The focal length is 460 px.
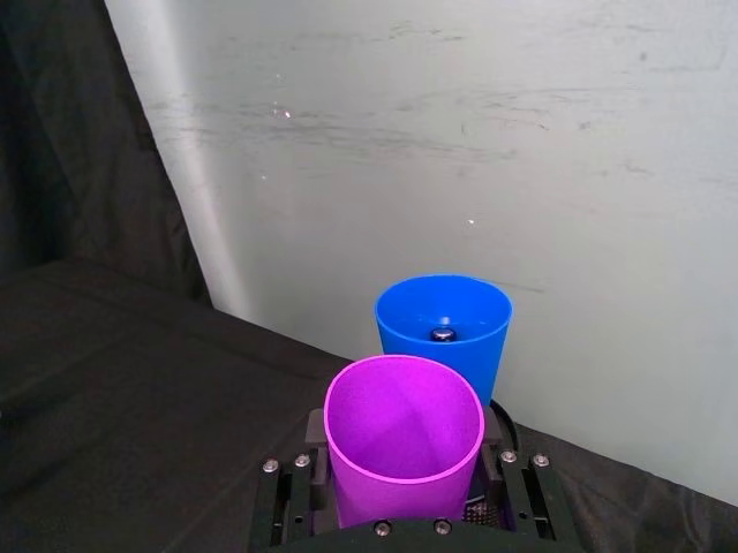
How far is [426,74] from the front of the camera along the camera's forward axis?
0.597 metres

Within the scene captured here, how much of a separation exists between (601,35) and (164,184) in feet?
2.484

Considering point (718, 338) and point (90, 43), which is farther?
point (90, 43)

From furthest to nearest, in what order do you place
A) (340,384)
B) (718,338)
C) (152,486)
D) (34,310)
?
1. (34,310)
2. (718,338)
3. (152,486)
4. (340,384)

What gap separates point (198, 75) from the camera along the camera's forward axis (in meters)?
0.829

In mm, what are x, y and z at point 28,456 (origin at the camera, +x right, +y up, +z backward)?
(-290, -154, -385)

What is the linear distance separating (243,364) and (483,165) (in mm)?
398

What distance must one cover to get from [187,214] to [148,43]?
33.5 cm

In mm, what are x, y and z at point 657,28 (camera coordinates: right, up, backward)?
(289, 249, -448)

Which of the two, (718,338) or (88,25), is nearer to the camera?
(718,338)

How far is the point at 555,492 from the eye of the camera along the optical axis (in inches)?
5.00

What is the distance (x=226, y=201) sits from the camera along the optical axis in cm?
95.0

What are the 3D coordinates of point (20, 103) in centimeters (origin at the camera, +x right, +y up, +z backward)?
(-54.0, 27.1, -69.9)

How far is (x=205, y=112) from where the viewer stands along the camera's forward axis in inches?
33.93

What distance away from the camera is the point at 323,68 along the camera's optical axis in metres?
0.678

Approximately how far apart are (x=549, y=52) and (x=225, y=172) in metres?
0.636

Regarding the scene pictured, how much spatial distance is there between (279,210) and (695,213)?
2.140 feet

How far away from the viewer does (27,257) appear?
0.743 metres

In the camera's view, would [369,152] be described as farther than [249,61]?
No

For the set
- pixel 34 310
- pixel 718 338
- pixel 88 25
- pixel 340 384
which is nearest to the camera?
pixel 340 384

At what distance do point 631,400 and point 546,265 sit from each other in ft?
0.776

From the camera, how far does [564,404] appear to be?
719mm

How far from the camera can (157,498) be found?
33.9 cm
